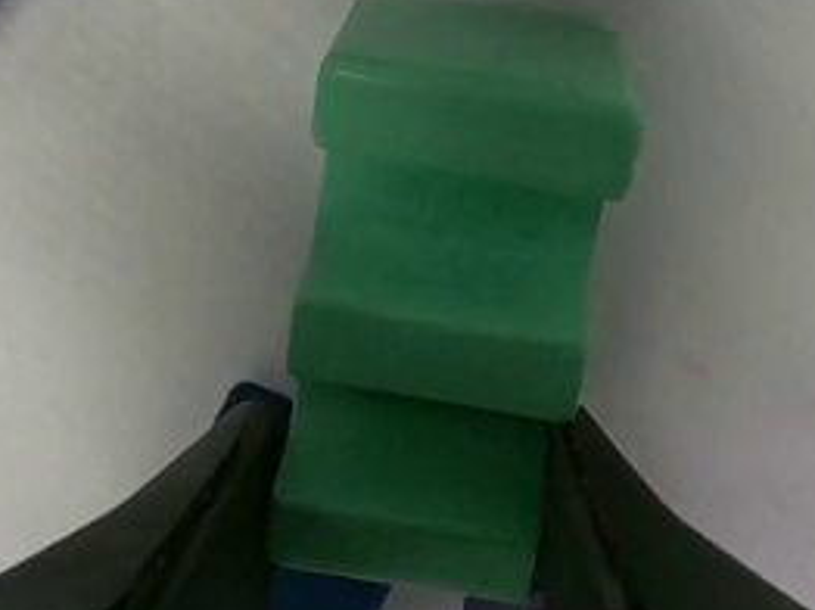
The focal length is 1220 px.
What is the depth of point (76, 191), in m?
0.154
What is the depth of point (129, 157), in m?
0.151
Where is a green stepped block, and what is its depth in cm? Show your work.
Pixel: (446, 281)
Edge pixels: (308, 265), (587, 311)
Span in the image = sqrt((587 - 308)**2 + (311 - 265)**2) = 283 px
Real span ~ 2.9 cm
Depth = focal length * real span / span in the image = 1220 * 2.9 / 283 = 12.5 cm
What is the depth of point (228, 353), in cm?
16.3
